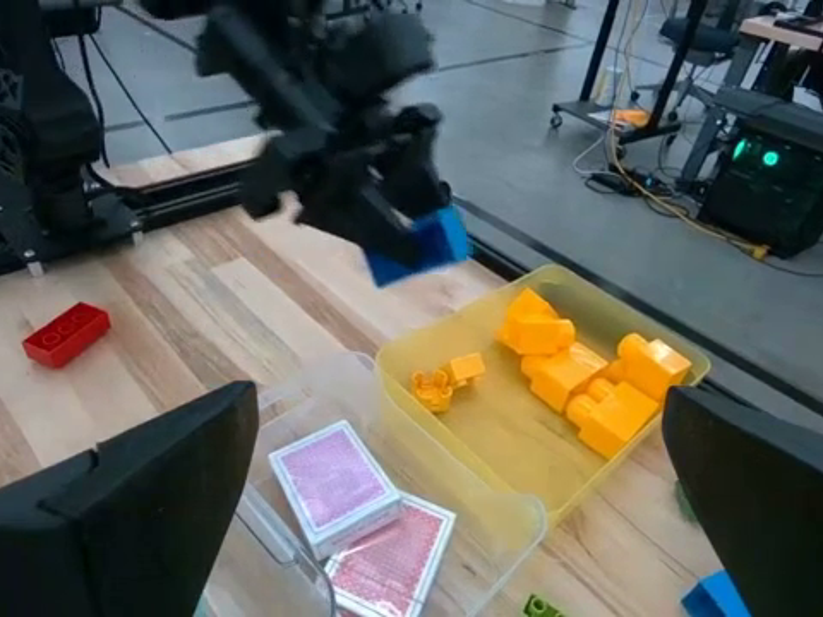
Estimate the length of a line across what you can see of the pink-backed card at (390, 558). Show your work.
Actual span ≈ 5.6 cm
Opposite edges: (355, 544), (435, 576)
Apparent span = √((435 - 355)² + (576 - 544)²) = 86 px
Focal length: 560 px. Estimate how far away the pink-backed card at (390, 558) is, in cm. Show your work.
Depth = focal length × actual span / apparent span = 560 × 5.6 / 86 = 36.5 cm
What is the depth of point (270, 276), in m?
0.626
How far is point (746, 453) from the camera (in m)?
0.084
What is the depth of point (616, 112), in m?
3.358
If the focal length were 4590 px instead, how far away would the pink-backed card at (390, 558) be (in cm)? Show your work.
Depth = focal length × actual span / apparent span = 4590 × 5.6 / 86 = 298.9 cm
